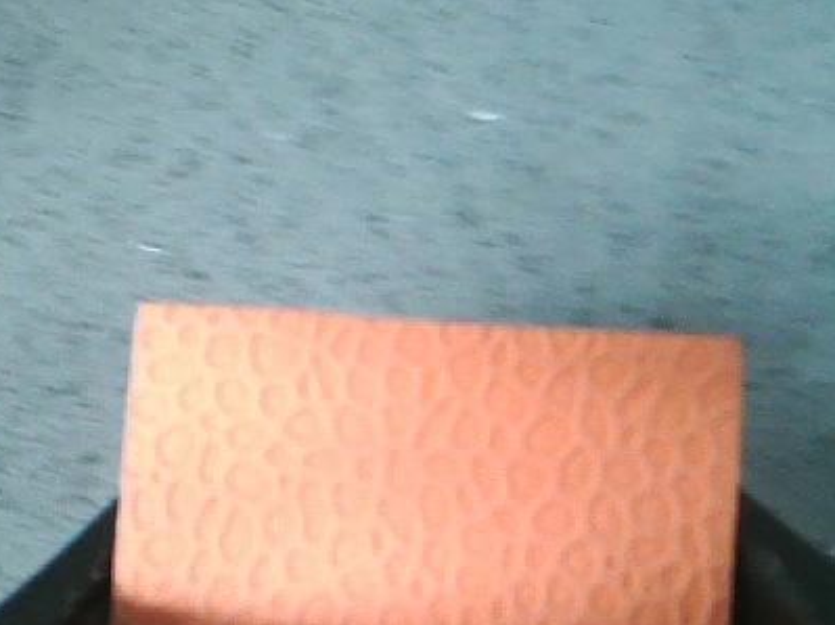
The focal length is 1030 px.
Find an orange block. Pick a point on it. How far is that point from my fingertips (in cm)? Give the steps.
Where the fingertips would meet: pixel (425, 557), depth ≈ 11.7 cm
Orange block: pixel (421, 559), depth ≈ 8.4 cm
Forward = object depth - fingertip depth = 8.4 - 11.7 = -3.3 cm
Right of the fingertips ≈ -0.1 cm
Down from the fingertips ≈ -0.9 cm
Straight-line distance = √(forward² + right² + down²) = √((-3.3)² + (-0.1)² + (-0.9)²) = 3.4 cm
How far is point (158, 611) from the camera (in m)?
0.085
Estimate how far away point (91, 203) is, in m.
0.264
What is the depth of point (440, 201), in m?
0.247
